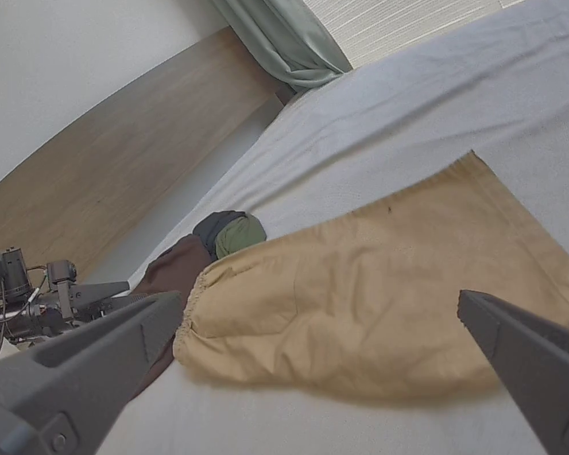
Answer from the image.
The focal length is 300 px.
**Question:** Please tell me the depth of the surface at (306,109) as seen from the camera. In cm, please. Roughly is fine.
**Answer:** Maybe 106 centimeters.

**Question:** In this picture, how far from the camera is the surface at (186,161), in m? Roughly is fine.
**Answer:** About 1.07 meters from the camera.

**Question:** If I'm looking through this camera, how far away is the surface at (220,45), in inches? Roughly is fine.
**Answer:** Approximately 45 inches.

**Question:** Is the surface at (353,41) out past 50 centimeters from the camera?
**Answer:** Yes

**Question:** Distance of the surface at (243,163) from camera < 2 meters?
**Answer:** Yes

